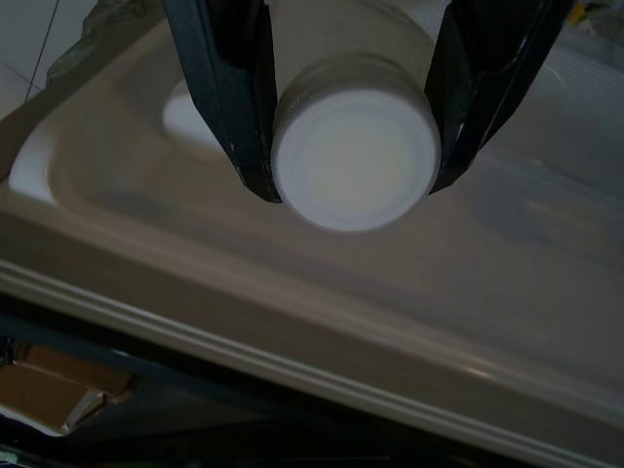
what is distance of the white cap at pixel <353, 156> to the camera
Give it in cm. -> 7.9 centimeters
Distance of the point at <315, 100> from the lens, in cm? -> 7.4 centimeters
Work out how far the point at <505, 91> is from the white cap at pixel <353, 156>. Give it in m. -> 0.030 meters
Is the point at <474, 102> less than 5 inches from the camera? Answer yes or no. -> yes
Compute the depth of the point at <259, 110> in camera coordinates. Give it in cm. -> 7.5 centimeters
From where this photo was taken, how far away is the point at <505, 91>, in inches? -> 2.7 inches
